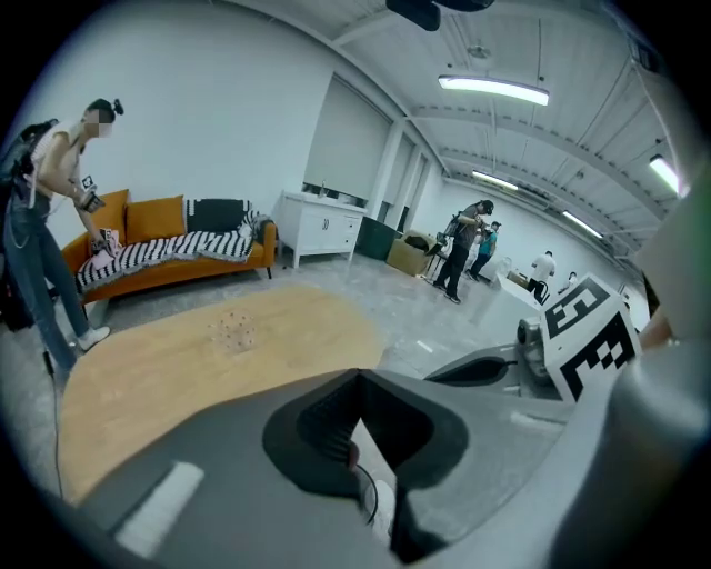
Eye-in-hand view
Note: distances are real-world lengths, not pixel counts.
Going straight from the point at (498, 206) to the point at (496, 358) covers 19.6ft.
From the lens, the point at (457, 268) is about 7.4ft away.
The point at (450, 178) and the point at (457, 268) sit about 13.1ft from each other.
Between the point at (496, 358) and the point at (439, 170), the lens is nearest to the point at (496, 358).
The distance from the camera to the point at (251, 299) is 1.8ft.
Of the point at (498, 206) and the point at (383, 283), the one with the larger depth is the point at (498, 206).
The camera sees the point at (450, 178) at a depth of 14.2ft.
